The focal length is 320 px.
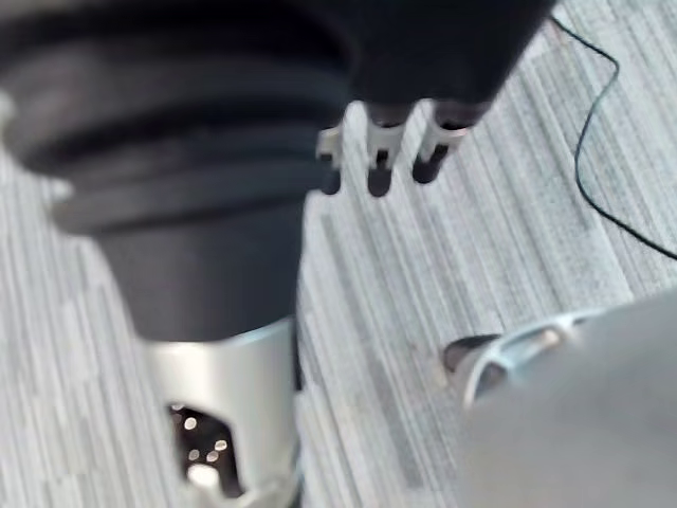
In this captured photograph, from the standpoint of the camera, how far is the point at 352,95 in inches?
2.88

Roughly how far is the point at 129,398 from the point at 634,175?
112.4 centimetres

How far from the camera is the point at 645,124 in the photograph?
0.486m

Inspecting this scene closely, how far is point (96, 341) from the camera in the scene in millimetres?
857

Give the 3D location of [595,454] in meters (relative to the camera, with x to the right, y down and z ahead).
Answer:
(0.135, 0.097, 0.159)

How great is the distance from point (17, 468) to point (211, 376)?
141.3cm

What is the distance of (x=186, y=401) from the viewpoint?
0.222 feet

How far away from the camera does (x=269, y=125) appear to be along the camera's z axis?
6.1cm

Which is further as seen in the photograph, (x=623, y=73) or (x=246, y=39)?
(x=623, y=73)

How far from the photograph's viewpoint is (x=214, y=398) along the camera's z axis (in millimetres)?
66

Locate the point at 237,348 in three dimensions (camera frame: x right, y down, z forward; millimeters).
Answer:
(-19, 18, 67)

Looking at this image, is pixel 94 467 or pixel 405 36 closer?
pixel 405 36

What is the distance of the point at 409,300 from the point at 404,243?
0.343 feet

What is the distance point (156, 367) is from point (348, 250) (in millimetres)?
573

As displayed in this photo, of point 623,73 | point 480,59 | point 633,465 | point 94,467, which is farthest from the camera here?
point 94,467

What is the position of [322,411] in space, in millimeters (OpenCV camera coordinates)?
(-15, 288, 623)

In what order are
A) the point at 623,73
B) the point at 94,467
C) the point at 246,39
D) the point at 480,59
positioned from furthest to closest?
the point at 94,467 → the point at 623,73 → the point at 480,59 → the point at 246,39

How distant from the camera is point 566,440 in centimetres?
17.8

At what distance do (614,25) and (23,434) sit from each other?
1723mm

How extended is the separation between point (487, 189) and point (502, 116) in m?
0.133

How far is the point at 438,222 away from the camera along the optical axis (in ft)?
1.898

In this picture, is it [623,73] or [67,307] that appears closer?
[623,73]

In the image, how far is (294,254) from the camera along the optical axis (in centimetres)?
7.4
